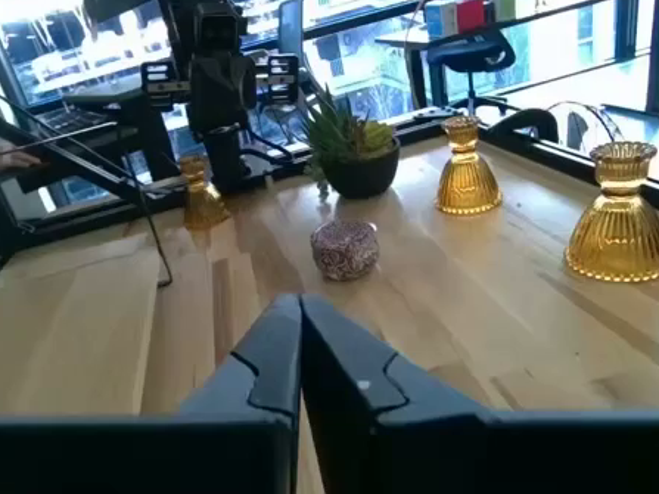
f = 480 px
Input: Is the amber candle stick holder at x=619, y=251 less than 60 cm from where the fingers end? Answer in JSON.
Output: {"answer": true}
